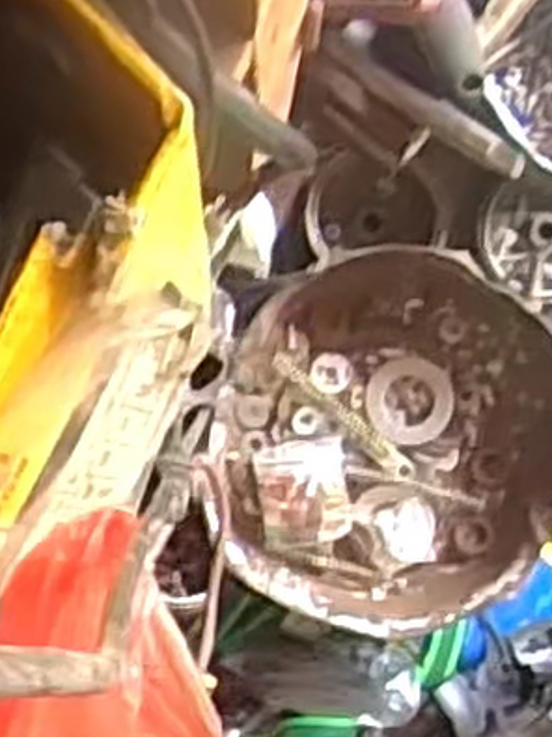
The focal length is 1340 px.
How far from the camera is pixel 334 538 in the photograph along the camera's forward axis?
96.1 cm

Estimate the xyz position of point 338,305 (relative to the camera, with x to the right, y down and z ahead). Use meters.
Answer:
(0.044, -0.044, 0.963)

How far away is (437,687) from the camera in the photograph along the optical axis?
1.020 metres

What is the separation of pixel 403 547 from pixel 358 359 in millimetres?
141

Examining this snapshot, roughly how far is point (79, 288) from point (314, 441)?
26.70 inches

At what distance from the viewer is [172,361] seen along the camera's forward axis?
13.90 inches

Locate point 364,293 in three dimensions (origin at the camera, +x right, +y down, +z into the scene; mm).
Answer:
(63, -52, 965)

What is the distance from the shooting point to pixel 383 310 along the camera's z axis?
0.967 meters

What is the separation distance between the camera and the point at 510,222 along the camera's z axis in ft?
3.357

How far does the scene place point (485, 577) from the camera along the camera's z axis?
3.131ft

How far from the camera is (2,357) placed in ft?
0.972

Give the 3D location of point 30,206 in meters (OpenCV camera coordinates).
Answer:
(-0.056, -0.037, 0.311)

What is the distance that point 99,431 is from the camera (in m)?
0.342

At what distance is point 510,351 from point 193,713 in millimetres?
633

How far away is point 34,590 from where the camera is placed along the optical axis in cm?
29.8

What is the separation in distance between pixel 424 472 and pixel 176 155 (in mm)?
702
